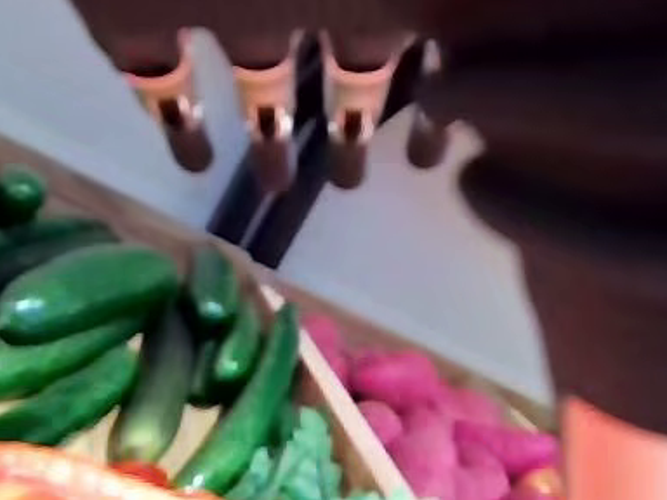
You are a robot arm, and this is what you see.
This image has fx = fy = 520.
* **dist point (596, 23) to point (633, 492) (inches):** 2.7
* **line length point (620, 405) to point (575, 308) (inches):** 0.7
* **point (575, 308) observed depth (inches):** 2.8
